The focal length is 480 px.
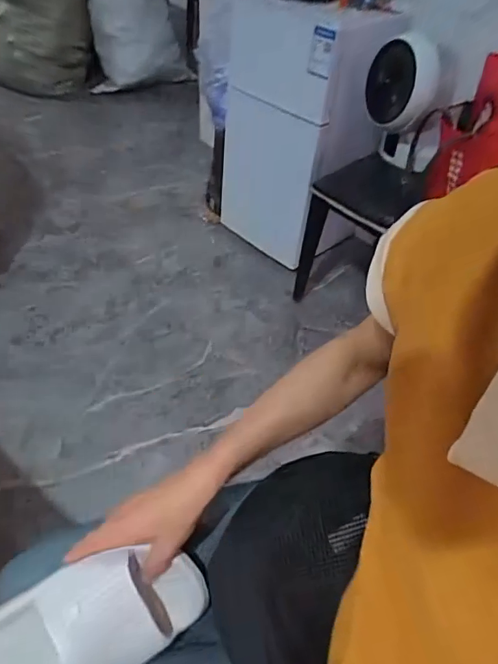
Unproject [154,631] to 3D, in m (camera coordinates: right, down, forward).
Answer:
(-0.092, 0.294, 0.466)

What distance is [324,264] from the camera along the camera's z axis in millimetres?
1987

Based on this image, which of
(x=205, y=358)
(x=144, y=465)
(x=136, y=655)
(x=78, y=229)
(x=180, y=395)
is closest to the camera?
(x=136, y=655)

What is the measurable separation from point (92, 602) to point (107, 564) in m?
0.036

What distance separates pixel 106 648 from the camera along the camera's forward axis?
45.0cm

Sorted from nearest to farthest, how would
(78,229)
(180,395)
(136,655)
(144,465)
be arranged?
(136,655), (144,465), (180,395), (78,229)

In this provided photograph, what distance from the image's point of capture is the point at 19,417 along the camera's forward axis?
129.3cm

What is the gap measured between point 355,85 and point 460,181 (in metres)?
0.481

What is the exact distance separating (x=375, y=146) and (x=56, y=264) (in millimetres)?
1208

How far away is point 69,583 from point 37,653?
0.280 ft

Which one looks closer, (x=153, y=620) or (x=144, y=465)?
(x=153, y=620)

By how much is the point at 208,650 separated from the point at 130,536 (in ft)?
0.457

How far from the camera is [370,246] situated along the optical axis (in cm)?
203.2

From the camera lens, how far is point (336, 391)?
491 millimetres

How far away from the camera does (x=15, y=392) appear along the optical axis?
4.523 feet

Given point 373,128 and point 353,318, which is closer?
point 373,128

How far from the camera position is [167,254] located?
6.083ft

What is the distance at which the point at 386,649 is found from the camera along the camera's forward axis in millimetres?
351

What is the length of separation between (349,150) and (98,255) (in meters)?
1.073

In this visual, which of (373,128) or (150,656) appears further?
(373,128)

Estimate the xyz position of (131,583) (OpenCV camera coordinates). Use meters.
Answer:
(-0.118, 0.252, 0.477)

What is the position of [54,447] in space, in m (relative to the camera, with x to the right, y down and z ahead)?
(-0.498, 0.296, 1.215)

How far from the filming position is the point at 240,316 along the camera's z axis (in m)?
1.673
